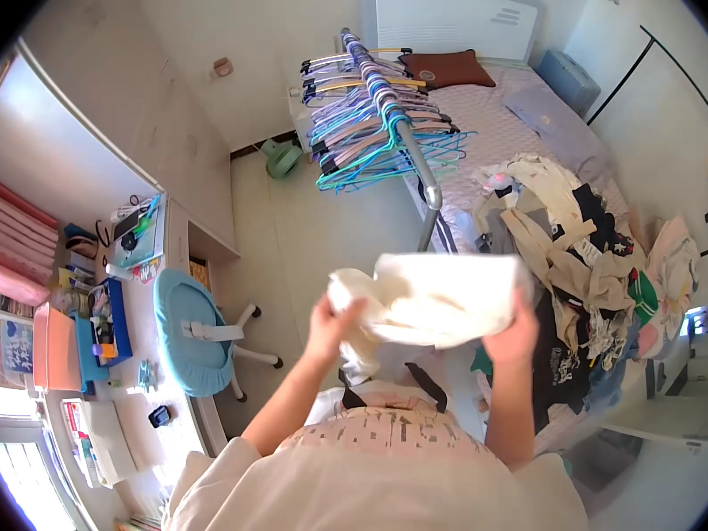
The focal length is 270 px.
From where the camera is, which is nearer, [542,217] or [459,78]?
[542,217]

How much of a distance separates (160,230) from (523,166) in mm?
1275

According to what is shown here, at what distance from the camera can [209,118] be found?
1178 mm

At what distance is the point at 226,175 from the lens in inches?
58.92

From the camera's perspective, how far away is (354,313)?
0.388m

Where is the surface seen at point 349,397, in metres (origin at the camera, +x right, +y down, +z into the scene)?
(-0.010, 0.233, 0.440)

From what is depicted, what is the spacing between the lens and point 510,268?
28.2 centimetres

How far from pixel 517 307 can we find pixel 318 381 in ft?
0.967

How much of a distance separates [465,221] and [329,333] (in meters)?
0.728

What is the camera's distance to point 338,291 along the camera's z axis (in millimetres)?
407

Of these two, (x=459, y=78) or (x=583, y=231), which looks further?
(x=459, y=78)

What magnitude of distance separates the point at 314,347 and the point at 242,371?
114.6 cm

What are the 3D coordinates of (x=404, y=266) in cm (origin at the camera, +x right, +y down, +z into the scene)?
(8.3, 0.2, 44.7)

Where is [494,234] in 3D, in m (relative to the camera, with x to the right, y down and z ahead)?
(0.458, -0.102, 0.802)

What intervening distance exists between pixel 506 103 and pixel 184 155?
158.8 cm

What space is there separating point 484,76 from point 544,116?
38.3cm

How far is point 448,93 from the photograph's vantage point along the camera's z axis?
105.5 cm

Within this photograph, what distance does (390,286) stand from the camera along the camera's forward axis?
1.762 feet

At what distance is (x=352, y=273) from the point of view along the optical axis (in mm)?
552

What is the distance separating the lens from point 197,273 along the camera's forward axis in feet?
4.163
